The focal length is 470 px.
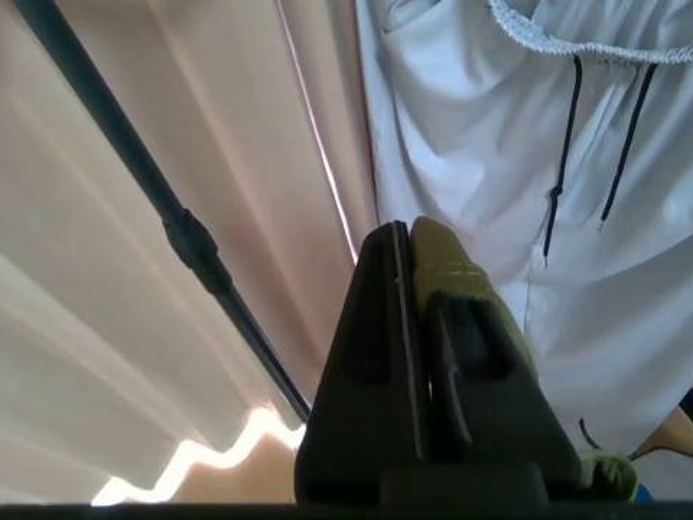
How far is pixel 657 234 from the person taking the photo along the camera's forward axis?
32.7cm

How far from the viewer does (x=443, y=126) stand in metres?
0.405

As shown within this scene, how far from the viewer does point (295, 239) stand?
61.4cm

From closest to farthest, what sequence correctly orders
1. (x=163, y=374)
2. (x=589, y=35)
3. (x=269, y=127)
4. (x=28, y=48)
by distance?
1. (x=589, y=35)
2. (x=28, y=48)
3. (x=269, y=127)
4. (x=163, y=374)

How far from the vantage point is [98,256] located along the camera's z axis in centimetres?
55.3

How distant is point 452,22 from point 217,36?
8.01 inches

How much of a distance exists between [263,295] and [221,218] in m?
0.168

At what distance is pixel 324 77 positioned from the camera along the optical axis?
43.8 cm

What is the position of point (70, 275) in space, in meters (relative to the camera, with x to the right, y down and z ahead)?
(-0.320, 0.018, 0.558)

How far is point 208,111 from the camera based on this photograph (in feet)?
1.534

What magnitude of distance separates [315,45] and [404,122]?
104 millimetres

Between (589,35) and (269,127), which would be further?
(269,127)

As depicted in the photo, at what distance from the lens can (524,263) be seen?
19.61 inches

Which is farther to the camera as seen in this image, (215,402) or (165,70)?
(215,402)

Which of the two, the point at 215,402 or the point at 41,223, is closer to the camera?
the point at 41,223

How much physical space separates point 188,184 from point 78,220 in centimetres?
11.8

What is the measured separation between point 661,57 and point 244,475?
1057 millimetres

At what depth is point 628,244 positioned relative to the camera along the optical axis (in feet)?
1.166

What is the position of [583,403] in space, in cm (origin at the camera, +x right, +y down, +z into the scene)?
(31.7, 19.2, 60.4)

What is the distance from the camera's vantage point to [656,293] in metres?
0.408

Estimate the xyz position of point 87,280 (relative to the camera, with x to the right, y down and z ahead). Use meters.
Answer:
(-0.309, 0.025, 0.574)

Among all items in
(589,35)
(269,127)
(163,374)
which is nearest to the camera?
(589,35)

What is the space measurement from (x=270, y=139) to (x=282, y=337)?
0.419 m
